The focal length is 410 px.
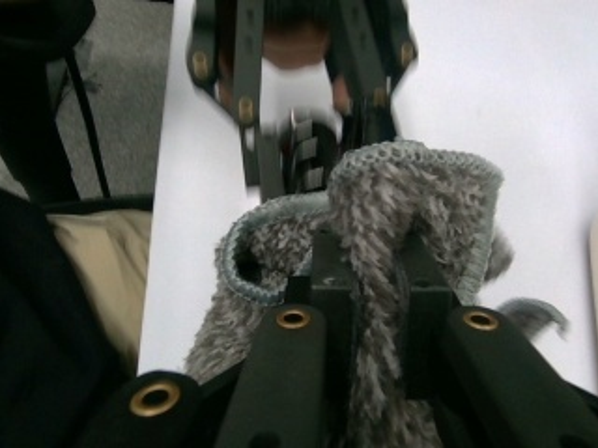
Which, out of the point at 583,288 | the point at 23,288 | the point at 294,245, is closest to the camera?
the point at 294,245

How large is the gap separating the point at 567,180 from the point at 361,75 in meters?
0.228

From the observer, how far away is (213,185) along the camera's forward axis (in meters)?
0.289

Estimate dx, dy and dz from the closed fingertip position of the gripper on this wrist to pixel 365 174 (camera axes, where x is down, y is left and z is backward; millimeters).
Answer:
(-17, 1, 26)

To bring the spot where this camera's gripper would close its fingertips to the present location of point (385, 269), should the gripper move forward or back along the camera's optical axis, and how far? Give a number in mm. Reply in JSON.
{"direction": "back", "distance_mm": 31}

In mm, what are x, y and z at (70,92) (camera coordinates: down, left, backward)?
(-396, 685, -1251)

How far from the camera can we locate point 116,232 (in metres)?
0.379

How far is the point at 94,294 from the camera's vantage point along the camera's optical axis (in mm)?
342

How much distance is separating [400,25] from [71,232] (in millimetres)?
332

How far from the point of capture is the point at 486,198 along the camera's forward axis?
0.326 ft

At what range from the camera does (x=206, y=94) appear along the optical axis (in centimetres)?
15.7

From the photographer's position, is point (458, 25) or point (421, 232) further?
point (458, 25)

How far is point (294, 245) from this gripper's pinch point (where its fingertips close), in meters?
0.017

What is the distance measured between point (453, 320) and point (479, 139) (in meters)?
0.286

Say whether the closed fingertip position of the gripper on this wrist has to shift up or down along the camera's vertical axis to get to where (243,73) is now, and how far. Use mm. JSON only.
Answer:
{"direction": "up", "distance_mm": 62}

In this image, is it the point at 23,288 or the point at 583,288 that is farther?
the point at 23,288

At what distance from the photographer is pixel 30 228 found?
0.346m

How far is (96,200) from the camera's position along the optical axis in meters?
0.495

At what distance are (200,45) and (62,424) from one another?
0.269 metres

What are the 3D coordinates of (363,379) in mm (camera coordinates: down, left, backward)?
(29, -12, -74)

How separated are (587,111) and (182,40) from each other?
1.170ft

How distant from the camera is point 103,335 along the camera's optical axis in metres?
0.331

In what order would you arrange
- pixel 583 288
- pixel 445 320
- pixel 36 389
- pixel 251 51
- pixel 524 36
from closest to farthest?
pixel 445 320 → pixel 251 51 → pixel 583 288 → pixel 36 389 → pixel 524 36

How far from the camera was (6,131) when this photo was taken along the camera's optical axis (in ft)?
1.420

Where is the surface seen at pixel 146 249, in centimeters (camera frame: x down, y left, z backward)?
(2.3, 13.7, -37.4)

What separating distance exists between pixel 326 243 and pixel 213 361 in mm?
39

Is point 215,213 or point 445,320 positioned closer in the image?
point 445,320
